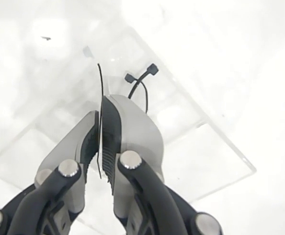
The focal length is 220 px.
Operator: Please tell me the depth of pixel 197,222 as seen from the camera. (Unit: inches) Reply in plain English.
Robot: In this image, the depth of pixel 197,222 is roughly 2.9 in.
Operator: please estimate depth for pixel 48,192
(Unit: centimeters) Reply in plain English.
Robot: In this image, the depth of pixel 48,192 is roughly 7.1 cm.
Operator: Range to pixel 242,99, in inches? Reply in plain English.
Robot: Pixel 242,99 appears at a camera distance of 5.6 in.
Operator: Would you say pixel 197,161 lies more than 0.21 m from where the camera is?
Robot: no
